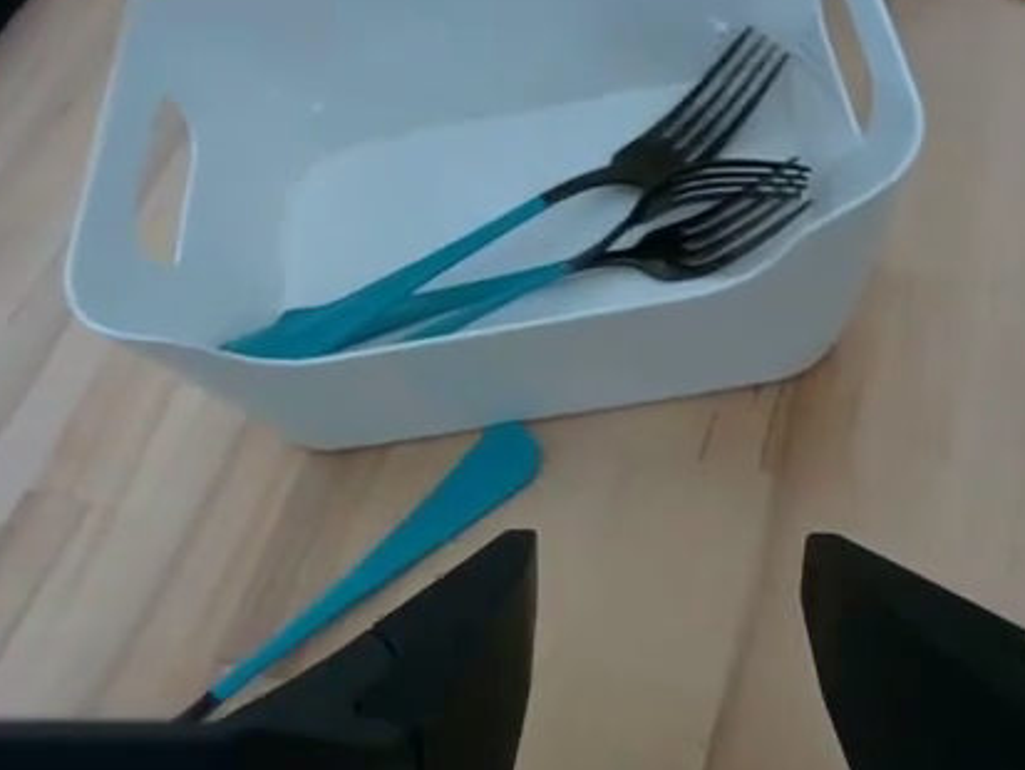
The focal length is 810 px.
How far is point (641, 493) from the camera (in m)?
0.226
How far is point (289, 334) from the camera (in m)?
0.227
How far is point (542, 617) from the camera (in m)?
0.215
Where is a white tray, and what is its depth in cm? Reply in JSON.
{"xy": [552, 391], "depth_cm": 22.1}
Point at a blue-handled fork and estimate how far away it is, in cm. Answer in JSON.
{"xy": [393, 567], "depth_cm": 22.4}
